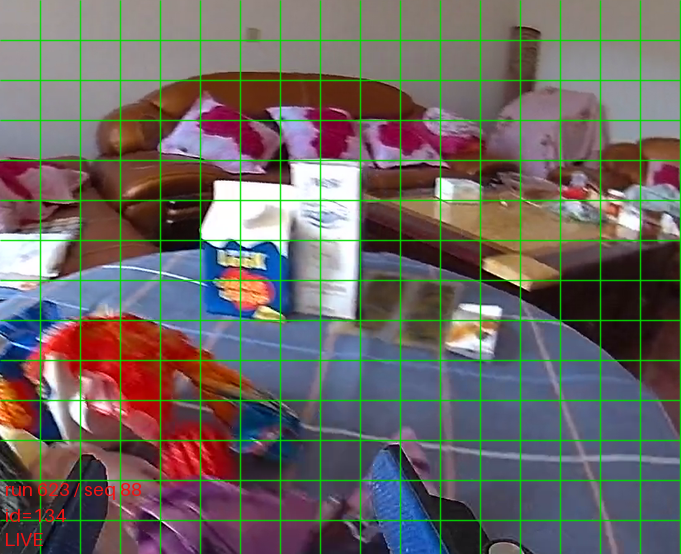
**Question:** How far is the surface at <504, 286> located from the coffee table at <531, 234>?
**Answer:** ~1.3 ft

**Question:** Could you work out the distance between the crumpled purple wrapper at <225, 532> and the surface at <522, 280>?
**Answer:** About 3.6 ft, straight-line.

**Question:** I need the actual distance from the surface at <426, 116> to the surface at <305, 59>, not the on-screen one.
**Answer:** It comes to 2.8 ft.

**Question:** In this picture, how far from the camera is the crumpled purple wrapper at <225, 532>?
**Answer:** Its depth is about 0.5 ft.

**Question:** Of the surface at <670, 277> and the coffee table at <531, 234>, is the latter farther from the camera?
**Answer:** No.

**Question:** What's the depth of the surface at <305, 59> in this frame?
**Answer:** It's about 10.2 ft away.

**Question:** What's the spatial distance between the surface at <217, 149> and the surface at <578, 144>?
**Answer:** Roughly 9.3 ft.

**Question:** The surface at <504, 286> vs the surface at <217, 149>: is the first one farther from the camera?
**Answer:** No.

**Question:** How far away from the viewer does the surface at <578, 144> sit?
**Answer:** 11.9 ft.

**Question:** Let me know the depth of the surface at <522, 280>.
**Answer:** About 3.7 ft.

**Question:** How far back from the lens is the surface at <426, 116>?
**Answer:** Maybe 10.2 ft.

